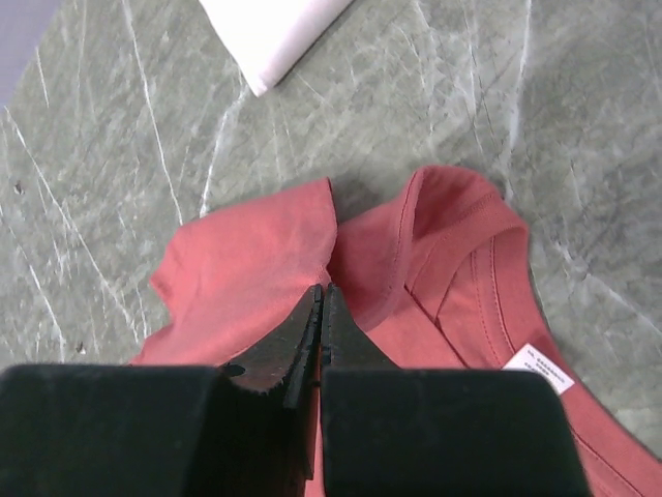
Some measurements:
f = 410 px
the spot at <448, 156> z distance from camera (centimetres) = 21.6
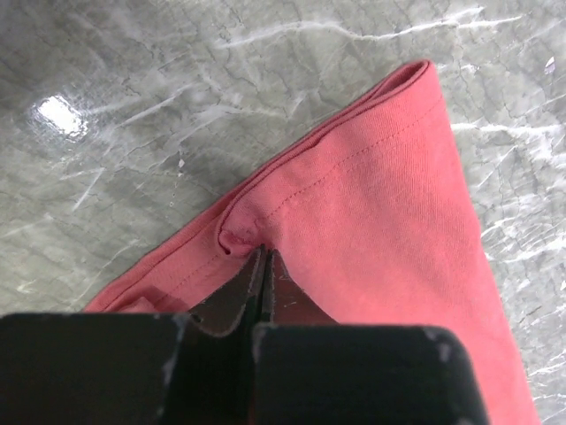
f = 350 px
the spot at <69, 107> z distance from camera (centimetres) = 11.3
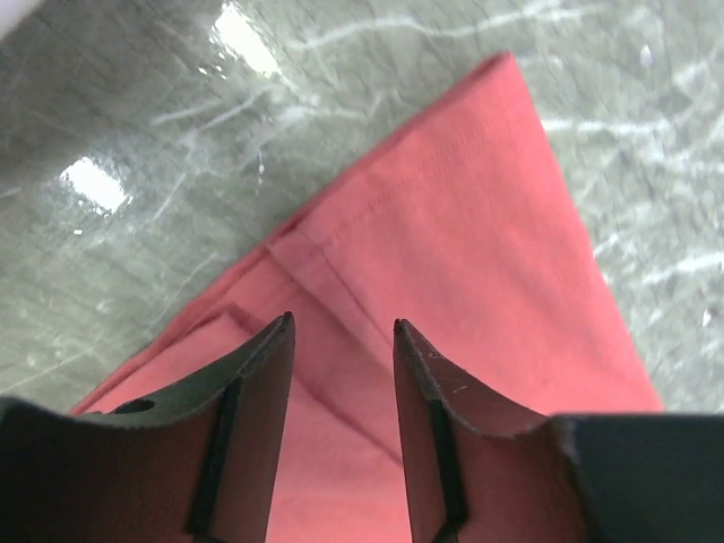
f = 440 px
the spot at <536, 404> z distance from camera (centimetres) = 25.6
